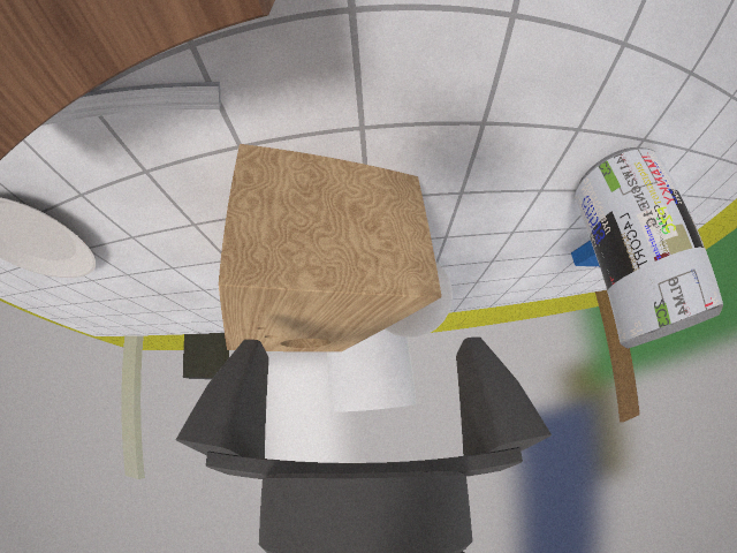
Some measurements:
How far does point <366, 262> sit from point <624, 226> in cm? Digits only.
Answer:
14.4
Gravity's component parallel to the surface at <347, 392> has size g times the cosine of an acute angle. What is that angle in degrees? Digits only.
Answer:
1
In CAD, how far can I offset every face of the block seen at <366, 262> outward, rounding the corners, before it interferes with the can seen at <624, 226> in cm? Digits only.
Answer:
10.8
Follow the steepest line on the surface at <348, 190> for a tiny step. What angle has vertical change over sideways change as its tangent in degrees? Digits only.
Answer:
90
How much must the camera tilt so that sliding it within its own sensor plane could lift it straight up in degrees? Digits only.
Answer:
22
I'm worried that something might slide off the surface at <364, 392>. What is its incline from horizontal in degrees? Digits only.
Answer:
89
